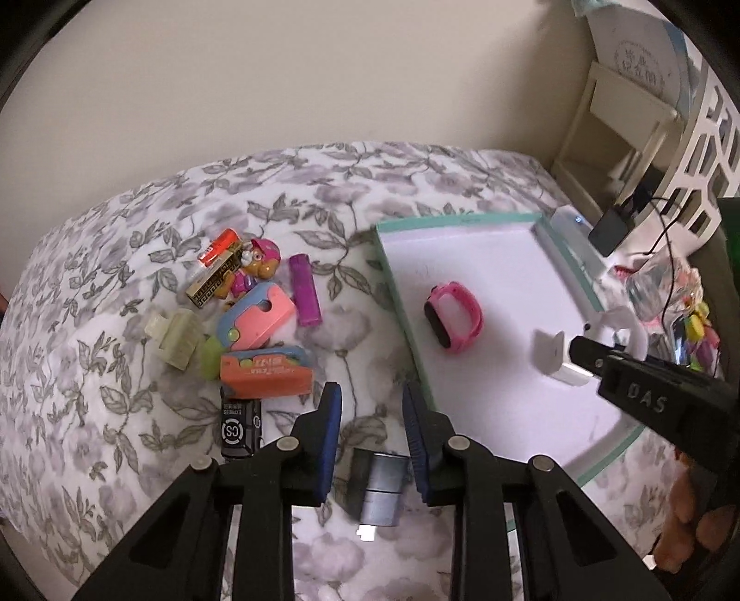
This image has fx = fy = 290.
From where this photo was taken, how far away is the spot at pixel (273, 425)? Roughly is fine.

205 mm

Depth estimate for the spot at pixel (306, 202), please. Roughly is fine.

326 mm

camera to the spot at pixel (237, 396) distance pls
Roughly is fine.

185 mm

